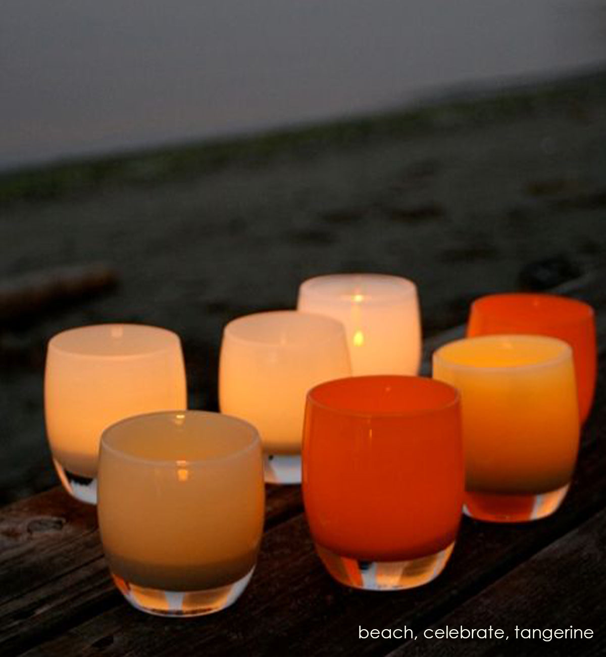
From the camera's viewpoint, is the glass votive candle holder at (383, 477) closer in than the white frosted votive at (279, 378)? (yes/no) yes
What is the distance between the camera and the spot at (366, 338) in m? about 1.238 metres
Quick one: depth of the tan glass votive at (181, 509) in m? about 0.887 metres
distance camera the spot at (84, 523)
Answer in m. about 1.033 metres
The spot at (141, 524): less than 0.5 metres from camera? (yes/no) no
